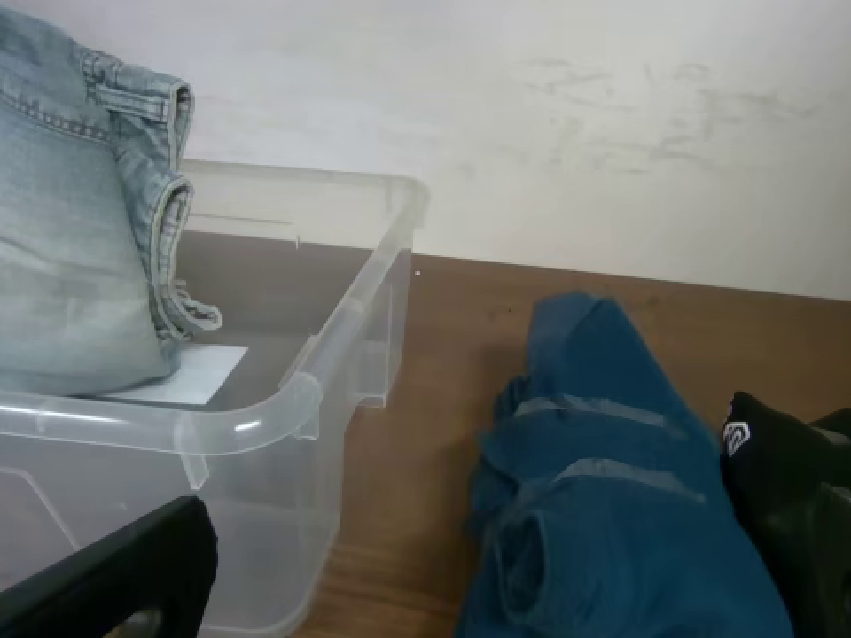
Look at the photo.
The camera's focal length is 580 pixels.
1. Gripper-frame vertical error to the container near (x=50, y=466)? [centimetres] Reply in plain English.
The up/down move of the end effector in its own frame that lines it up with the container near (x=50, y=466) is 5.9 centimetres down.
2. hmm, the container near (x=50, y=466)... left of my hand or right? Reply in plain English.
With respect to the fingers, the container near (x=50, y=466) is located on the left.
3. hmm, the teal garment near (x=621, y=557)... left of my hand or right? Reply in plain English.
With respect to the fingers, the teal garment near (x=621, y=557) is located on the right.
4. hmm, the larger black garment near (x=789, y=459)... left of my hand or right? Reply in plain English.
With respect to the fingers, the larger black garment near (x=789, y=459) is located on the right.
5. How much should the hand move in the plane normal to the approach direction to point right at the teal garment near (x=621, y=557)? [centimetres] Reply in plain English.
The alignment correction needed for the teal garment near (x=621, y=557) in the gripper's own frame is 4.6 centimetres to the right and 8.8 centimetres down.
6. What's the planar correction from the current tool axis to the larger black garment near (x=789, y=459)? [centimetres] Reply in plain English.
To center the larger black garment near (x=789, y=459) on the tool axis, the gripper moves 15.9 centimetres to the right and 12.3 centimetres down.
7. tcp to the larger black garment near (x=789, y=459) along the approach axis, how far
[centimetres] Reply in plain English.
Moving straight along its axis, the tool tip reaches the level of the larger black garment near (x=789, y=459) after 17.3 centimetres.
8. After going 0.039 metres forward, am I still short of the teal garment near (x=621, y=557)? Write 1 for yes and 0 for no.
1
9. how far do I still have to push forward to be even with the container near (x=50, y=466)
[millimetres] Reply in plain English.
The fingertips would draw level with the container near (x=50, y=466) after a forward move of 86 millimetres.
